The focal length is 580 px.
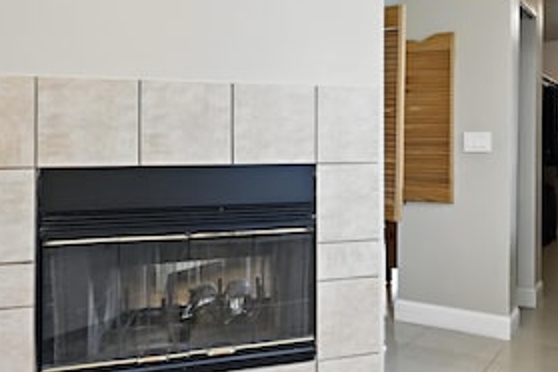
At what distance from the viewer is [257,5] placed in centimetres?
223

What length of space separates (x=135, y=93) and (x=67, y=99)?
21cm

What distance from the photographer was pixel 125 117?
217 centimetres

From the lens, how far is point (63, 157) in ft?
7.06

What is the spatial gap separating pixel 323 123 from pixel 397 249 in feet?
6.10

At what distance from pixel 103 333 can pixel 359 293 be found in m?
0.94

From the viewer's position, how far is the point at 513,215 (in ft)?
11.5

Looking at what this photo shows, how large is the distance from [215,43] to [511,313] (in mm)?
2475

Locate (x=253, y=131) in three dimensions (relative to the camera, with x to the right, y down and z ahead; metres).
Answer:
(-0.08, -0.21, 2.27)

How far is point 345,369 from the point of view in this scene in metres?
2.40

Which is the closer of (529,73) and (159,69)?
(159,69)

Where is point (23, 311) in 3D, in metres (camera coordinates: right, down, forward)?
(-0.81, 0.40, 2.17)

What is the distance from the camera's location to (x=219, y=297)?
236 cm

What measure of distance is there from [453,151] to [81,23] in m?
2.32

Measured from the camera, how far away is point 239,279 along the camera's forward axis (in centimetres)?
236

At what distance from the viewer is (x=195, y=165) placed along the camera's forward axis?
224cm

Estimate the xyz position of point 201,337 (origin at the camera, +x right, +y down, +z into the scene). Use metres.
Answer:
(-0.27, 0.56, 2.34)

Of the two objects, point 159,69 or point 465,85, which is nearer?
point 159,69

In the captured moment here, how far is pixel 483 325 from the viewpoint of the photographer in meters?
3.49

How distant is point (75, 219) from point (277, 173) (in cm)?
70

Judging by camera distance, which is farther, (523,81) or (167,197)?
(523,81)
